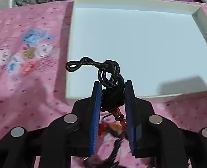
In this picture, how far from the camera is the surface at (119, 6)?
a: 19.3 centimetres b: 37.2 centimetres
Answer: b
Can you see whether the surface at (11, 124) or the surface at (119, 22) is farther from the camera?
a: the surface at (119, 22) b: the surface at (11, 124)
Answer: a
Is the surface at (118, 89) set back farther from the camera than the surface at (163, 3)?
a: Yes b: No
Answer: b
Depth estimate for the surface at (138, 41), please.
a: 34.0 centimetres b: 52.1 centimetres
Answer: a
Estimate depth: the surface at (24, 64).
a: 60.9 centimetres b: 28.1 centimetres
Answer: b
